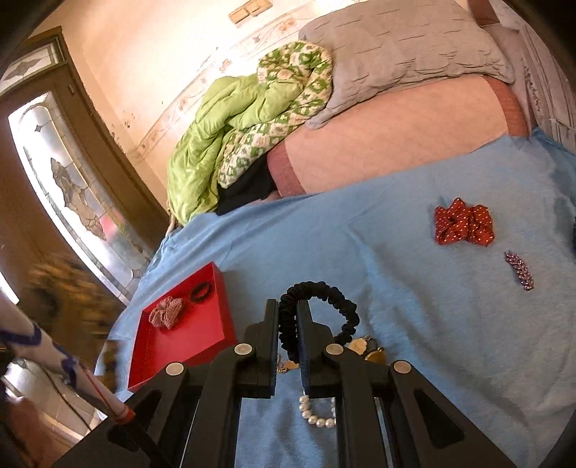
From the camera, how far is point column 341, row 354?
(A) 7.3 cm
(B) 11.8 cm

(A)

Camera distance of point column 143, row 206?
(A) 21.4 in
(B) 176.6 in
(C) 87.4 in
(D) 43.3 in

(D)

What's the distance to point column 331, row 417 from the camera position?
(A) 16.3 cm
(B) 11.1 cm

(A)

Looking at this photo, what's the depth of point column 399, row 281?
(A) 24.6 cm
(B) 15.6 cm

(A)

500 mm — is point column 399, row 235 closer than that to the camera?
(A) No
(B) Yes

(B)

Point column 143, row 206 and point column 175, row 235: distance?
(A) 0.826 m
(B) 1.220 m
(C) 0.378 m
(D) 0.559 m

(D)

